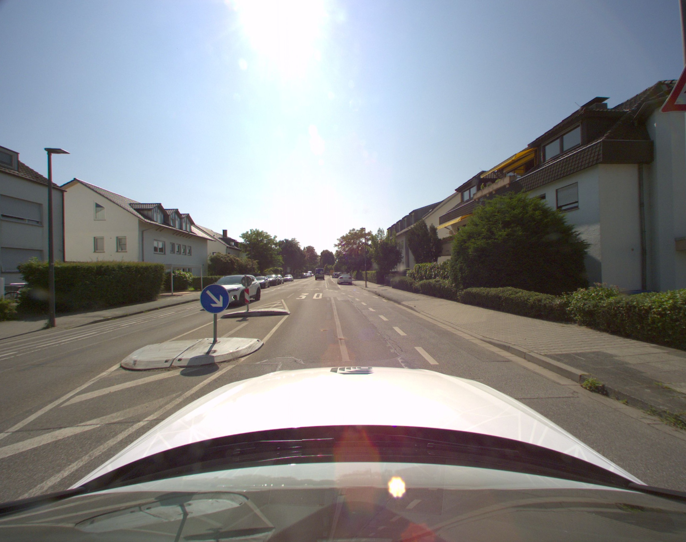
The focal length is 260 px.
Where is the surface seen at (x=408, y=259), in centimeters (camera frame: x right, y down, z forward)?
(800, -127, 3406)

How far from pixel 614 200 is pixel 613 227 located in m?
1.14

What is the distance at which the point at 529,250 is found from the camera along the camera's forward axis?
31.9 ft

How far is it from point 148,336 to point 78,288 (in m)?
8.14

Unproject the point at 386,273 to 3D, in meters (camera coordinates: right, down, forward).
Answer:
(4.48, 0.48, 30.13)

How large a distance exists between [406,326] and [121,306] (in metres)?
16.5

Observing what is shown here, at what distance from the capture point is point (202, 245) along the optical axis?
37.6 metres

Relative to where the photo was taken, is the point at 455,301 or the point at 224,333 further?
the point at 455,301

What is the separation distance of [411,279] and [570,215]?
930 centimetres

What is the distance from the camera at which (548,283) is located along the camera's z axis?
9.43 m

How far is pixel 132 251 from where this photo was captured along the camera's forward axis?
2450 centimetres

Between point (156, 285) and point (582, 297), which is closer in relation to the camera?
point (582, 297)

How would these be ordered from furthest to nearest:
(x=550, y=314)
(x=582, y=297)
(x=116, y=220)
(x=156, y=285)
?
(x=116, y=220)
(x=156, y=285)
(x=550, y=314)
(x=582, y=297)

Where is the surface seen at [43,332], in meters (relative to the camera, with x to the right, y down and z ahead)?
(-10.19, 2.09, 8.61)

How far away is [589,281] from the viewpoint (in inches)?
437

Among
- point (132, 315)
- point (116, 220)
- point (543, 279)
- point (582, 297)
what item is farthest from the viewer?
point (116, 220)

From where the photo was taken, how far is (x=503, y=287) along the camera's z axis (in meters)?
8.83

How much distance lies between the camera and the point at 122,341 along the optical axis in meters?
6.76

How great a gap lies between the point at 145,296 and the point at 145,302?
0.52 m

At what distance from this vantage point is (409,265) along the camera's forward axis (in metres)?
34.0

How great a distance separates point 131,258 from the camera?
964 inches

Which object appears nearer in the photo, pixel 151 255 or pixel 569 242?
pixel 569 242

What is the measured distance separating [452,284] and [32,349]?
14120 mm
